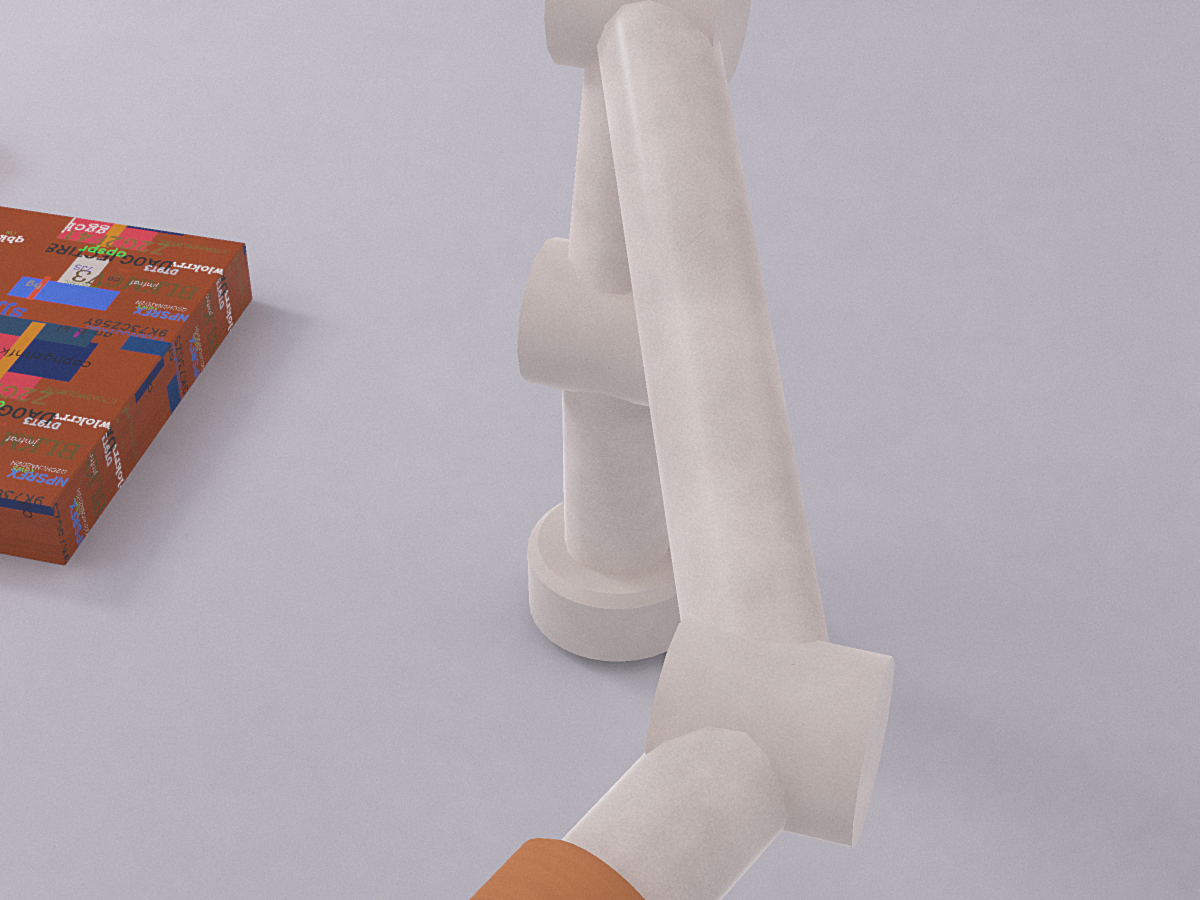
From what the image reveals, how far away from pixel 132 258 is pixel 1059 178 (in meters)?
0.47

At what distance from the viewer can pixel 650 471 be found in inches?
29.31

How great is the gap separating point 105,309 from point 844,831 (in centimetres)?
49.4

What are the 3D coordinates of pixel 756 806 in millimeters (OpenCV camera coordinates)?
(40, 92, 531)

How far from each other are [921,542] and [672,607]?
12.5cm

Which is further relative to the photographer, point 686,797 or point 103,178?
point 103,178

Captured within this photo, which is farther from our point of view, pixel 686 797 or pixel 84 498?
pixel 84 498

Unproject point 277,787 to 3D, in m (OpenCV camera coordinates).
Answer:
(-0.115, 0.120, 0.736)

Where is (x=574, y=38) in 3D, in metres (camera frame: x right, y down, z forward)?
(-0.008, -0.134, 0.672)

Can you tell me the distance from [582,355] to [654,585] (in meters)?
0.11

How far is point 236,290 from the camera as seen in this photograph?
95.3cm

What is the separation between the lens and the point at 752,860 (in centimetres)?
53.8

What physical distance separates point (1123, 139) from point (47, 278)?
554 millimetres

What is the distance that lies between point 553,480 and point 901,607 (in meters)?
0.16

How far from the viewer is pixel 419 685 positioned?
0.78 meters

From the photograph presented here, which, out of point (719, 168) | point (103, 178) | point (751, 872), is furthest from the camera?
point (103, 178)

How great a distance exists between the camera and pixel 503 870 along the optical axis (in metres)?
0.52

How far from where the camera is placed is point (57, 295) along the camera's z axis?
920mm

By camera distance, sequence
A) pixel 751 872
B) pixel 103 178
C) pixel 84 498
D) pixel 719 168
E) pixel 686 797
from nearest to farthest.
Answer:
pixel 686 797
pixel 719 168
pixel 751 872
pixel 84 498
pixel 103 178

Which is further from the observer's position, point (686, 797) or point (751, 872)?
point (751, 872)

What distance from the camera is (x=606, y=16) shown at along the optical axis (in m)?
0.66

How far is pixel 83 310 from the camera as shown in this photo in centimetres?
91.1

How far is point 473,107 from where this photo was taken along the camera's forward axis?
111.6 centimetres
